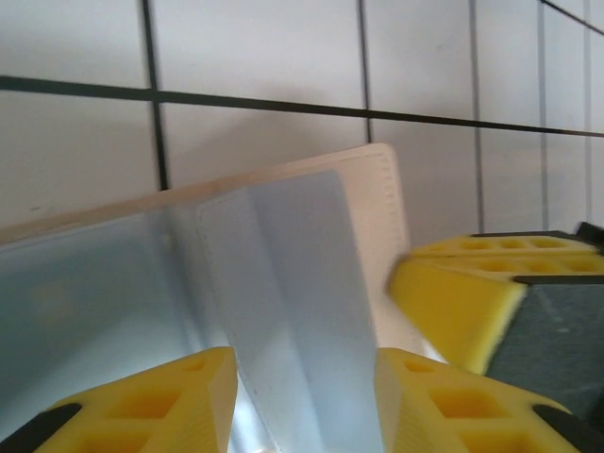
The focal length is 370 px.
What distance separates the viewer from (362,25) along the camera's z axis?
0.176 m

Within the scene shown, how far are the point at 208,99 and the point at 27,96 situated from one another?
53 mm

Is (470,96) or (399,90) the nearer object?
(399,90)

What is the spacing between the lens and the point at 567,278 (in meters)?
0.101

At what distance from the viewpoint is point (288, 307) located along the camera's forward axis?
0.139m

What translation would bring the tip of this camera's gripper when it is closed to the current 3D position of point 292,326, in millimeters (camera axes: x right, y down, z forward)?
(-4, 2, 46)

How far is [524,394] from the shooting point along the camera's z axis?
0.067 metres

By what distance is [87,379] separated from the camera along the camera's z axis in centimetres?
10.5

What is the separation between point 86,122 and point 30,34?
0.026 m

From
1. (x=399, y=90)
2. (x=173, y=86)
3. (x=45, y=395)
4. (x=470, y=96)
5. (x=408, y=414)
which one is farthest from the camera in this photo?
(x=470, y=96)

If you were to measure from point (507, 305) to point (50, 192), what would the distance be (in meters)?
0.131

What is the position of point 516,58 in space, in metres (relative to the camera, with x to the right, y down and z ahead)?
(0.155, -0.122, 0.265)

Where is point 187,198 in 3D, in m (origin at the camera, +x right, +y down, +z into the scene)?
(-0.038, -0.010, 0.125)

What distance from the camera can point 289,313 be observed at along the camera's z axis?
14.0 cm

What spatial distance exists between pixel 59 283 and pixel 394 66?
0.175 m

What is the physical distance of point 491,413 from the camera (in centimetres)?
6.6

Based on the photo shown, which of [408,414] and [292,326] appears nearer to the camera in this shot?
[408,414]

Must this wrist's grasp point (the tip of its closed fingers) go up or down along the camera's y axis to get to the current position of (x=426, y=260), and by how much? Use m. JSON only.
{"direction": "up", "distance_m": 0.023}

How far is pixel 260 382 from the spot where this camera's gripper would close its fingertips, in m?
0.054

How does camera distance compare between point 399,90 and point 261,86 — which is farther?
point 399,90

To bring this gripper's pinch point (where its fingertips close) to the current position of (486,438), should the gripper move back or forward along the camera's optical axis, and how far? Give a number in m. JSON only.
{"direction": "back", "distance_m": 0.036}

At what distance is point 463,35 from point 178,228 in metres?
0.210

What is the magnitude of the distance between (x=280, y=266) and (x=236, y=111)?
0.060 meters

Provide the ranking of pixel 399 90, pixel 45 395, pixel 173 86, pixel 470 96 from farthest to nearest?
pixel 470 96
pixel 399 90
pixel 173 86
pixel 45 395

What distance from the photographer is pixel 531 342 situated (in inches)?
3.98

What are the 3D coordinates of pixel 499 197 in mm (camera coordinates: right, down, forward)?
(137, -21, 256)

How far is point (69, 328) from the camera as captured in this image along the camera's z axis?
10.2 centimetres
